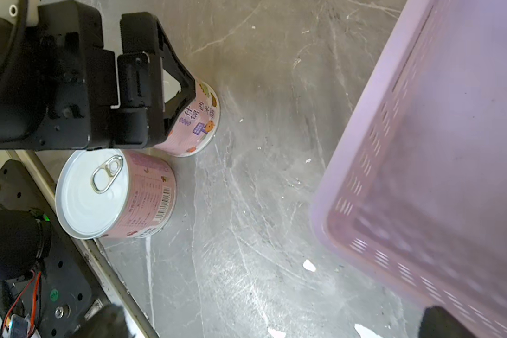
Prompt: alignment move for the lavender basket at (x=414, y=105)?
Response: 4.5 inches right; 0.1 inches up

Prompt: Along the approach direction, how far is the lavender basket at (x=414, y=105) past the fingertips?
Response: Roughly 6.8 inches

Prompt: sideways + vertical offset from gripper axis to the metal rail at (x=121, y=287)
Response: 5.4 inches left; 6.1 inches down

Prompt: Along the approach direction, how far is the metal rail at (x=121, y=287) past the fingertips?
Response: Roughly 5.6 inches

